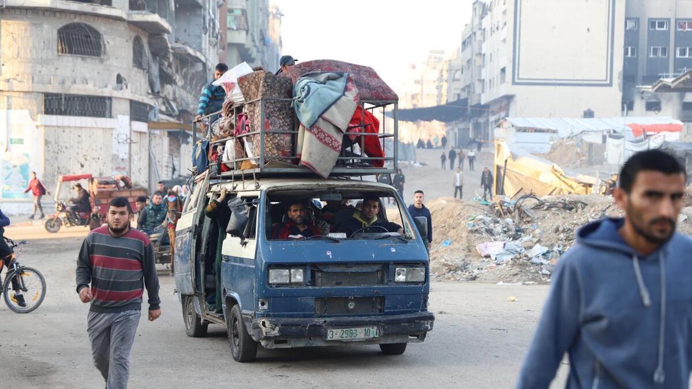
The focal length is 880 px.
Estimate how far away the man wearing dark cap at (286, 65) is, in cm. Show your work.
Edges: (275, 73), (297, 59)
True size: about 33.6 cm
Size in pixels = sqrt((297 - 275)^2 + (73 - 59)^2) = 26 px
Distance from the camera = focal length * true size / size in pixels = 880 * 33.6 / 26 = 1137.2 cm
